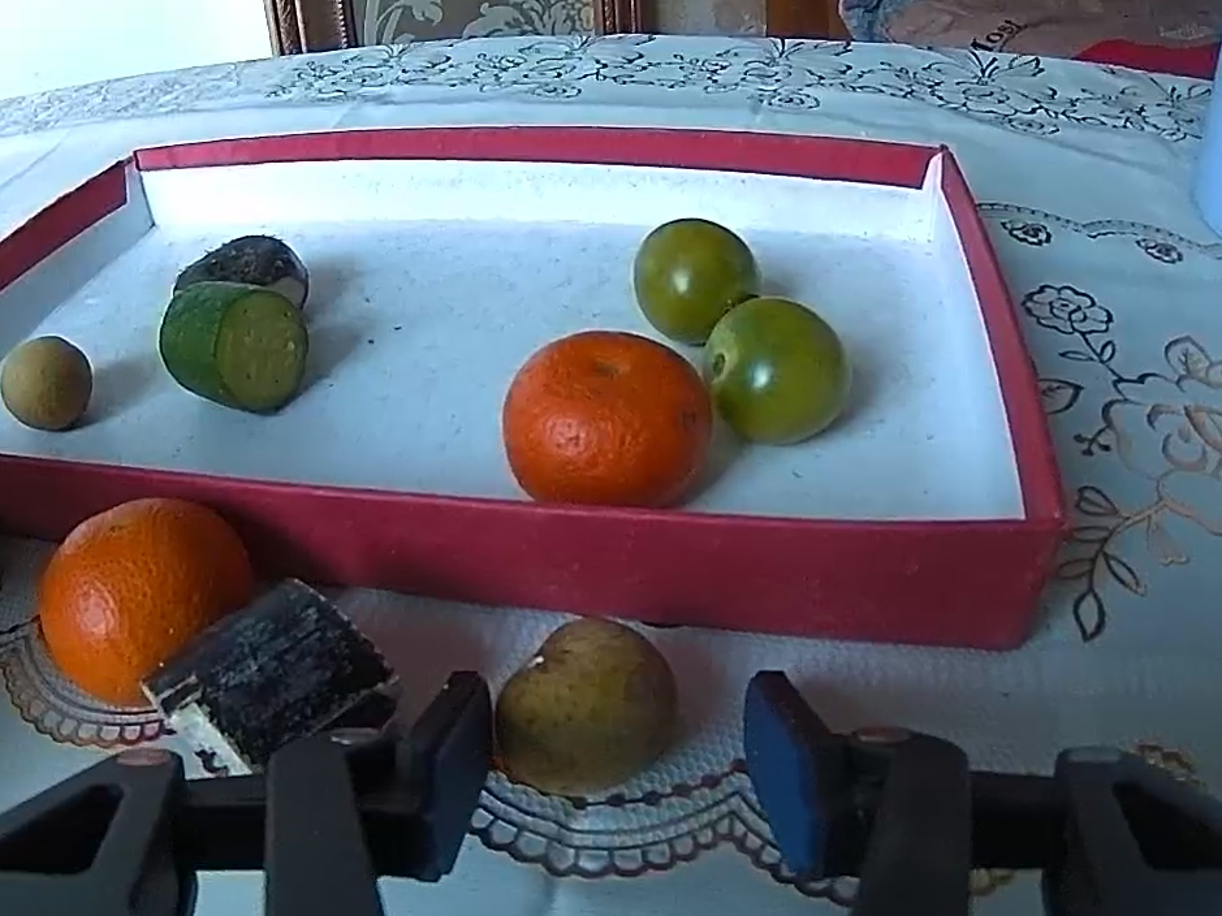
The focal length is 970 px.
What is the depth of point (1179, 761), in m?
0.152
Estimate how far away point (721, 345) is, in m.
0.221
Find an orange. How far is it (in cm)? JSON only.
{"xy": [156, 569], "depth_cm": 15.8}
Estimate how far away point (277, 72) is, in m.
0.570
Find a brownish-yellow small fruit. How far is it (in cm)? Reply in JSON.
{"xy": [590, 711], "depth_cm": 13.3}
